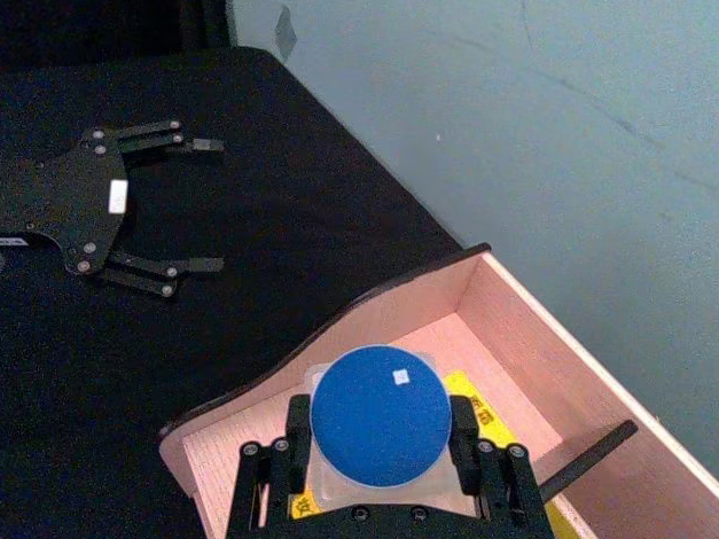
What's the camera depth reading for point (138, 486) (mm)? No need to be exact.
In this image, the depth of point (138, 486) is roughly 273mm.

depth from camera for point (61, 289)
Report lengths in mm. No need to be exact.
The z-distance from the camera to point (61, 289) is 359mm.

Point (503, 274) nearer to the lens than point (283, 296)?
yes

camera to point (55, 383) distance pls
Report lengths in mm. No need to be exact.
Point (55, 383) sits 309mm from the camera.

